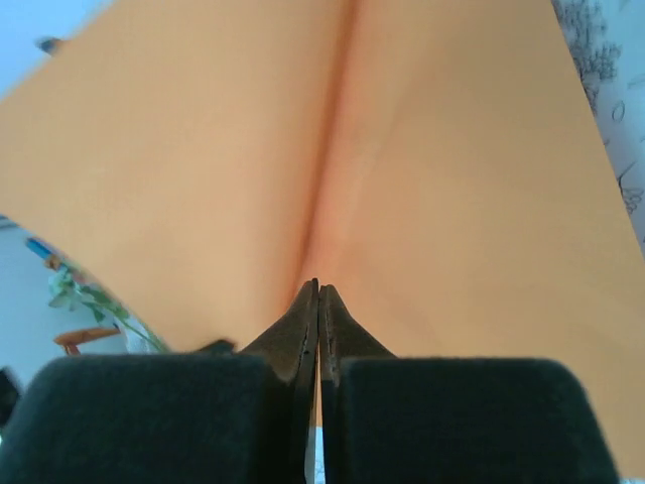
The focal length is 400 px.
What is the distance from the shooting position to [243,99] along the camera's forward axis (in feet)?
0.79

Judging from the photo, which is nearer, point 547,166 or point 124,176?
point 547,166

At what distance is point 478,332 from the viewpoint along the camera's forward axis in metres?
0.22

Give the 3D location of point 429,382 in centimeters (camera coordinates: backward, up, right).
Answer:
(-3.3, -1.2, 0.9)

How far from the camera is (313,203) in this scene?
27.8cm

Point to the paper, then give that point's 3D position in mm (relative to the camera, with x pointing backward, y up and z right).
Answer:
(423, 151), at (-222, 50, 56)

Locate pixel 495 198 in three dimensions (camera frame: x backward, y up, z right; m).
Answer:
(-0.199, 0.021, 0.086)

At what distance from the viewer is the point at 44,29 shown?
0.52 m

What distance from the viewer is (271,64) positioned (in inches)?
9.34

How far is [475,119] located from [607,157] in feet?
0.20

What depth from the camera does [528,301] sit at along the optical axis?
7.77 inches

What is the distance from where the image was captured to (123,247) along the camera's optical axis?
25.5 cm

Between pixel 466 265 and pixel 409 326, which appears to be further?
pixel 409 326

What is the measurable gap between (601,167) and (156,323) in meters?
0.28

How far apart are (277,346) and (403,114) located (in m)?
0.18

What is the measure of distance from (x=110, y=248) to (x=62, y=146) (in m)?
0.07

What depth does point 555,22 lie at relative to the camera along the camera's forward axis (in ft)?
0.54

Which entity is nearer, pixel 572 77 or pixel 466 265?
pixel 572 77
